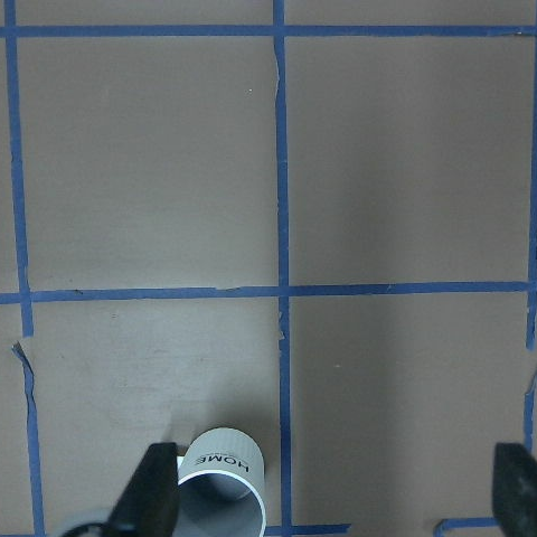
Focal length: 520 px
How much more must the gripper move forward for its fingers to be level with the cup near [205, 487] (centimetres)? 31.8 cm
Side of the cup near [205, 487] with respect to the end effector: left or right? left
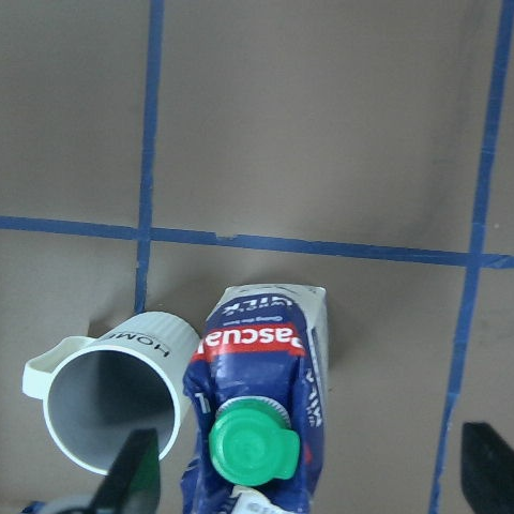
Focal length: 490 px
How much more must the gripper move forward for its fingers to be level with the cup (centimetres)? 21.4 cm
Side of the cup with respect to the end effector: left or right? left
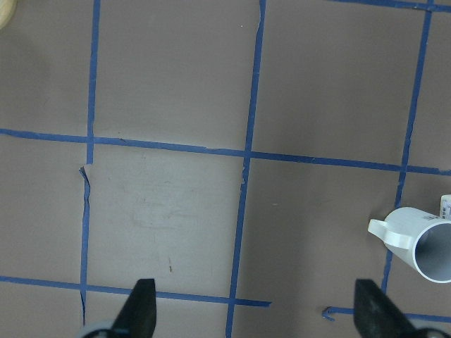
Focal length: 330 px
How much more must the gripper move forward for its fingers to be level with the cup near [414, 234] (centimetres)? 25.7 cm
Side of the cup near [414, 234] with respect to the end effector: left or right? right
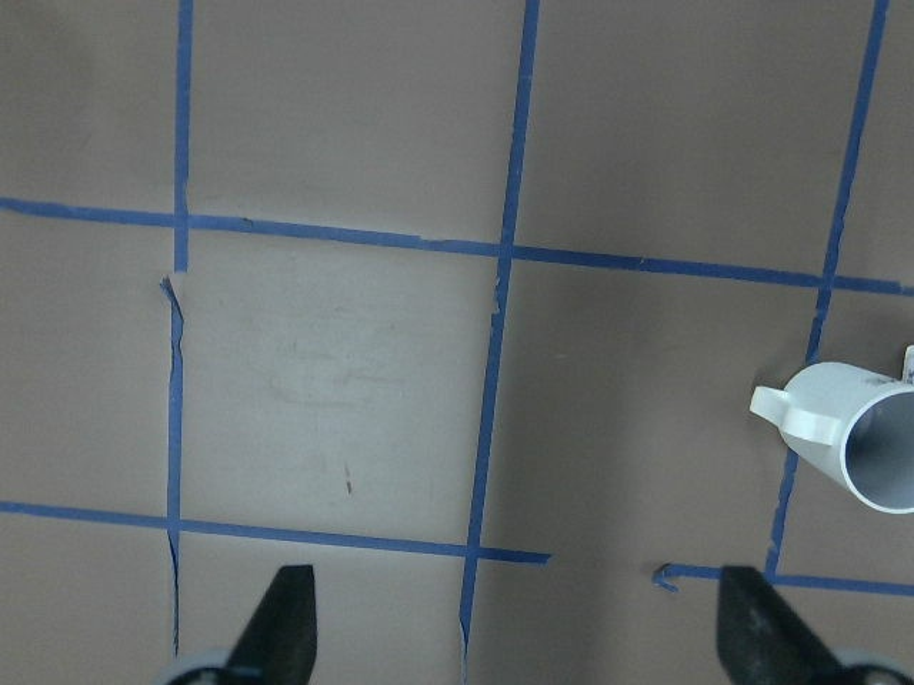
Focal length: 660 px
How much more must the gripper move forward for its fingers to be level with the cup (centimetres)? 26.8 cm
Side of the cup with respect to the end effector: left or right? right
